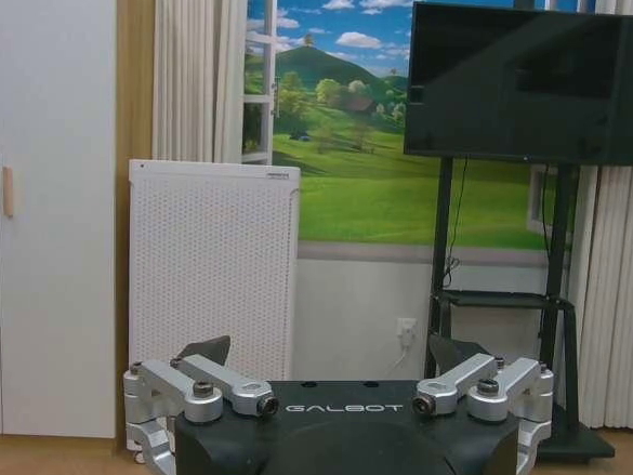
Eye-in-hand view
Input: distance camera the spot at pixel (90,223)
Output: 1.41 meters.
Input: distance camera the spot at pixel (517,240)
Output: 1.94 meters.
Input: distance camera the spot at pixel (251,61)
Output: 1.86 meters.
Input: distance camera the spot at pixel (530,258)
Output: 1.95 meters.
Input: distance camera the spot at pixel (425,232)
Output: 1.94 meters.
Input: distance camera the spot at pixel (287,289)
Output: 1.41 meters.
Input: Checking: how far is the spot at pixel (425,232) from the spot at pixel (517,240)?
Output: 0.42 meters.
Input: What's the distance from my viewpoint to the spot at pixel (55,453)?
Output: 1.49 meters.
